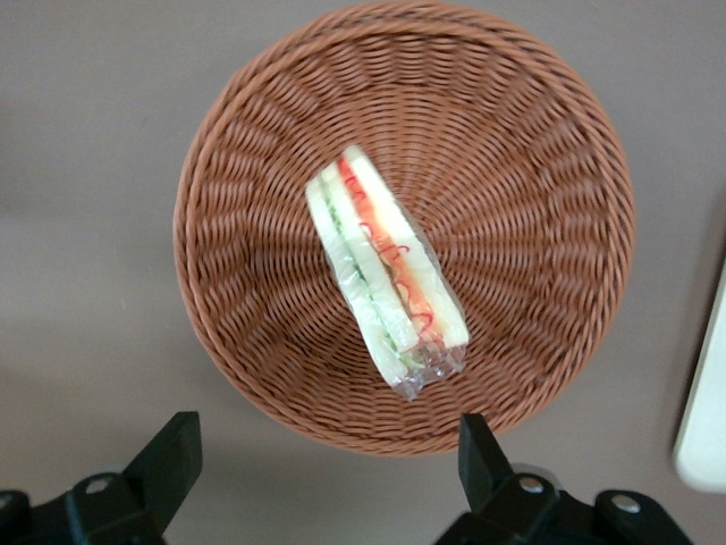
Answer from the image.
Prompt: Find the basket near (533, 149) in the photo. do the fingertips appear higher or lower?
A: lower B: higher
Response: A

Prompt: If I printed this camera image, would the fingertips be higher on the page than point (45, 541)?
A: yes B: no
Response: A

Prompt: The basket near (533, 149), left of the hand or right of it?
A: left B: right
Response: B

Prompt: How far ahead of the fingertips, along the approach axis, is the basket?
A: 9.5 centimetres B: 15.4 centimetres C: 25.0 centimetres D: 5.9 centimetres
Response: B

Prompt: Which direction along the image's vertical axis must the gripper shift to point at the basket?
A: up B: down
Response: A

